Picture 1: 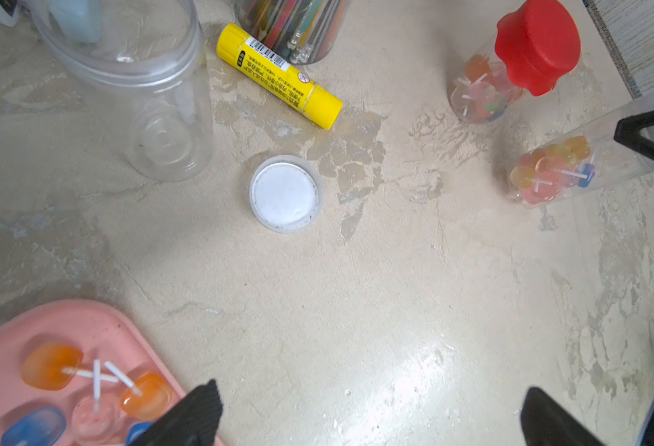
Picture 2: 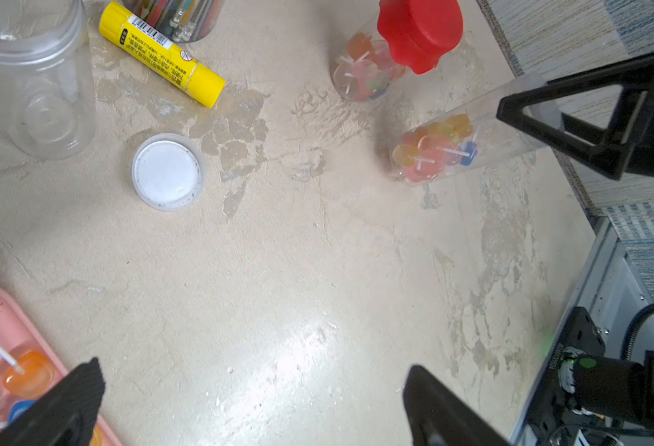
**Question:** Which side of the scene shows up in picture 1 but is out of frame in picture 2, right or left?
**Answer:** Left

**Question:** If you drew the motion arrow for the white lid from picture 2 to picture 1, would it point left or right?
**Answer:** Right

